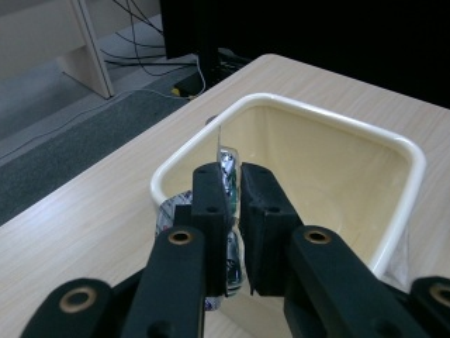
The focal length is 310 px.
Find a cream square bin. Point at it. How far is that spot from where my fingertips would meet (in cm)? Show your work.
Where the fingertips would meet: at (232, 189), depth ≈ 11.4 cm
Cream square bin: at (346, 165), depth ≈ 26.9 cm
Forward = object depth - fingertip depth = 26.9 - 11.4 = 15.5 cm
Right of the fingertips ≈ 11.4 cm
Down from the fingertips ≈ -1.1 cm
Total distance = √(forward² + right² + down²) = √(15.5² + 11.4² + (-1.1)²) = 19.3 cm
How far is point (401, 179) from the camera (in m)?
0.223
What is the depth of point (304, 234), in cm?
7.4
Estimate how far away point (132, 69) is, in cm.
192.8
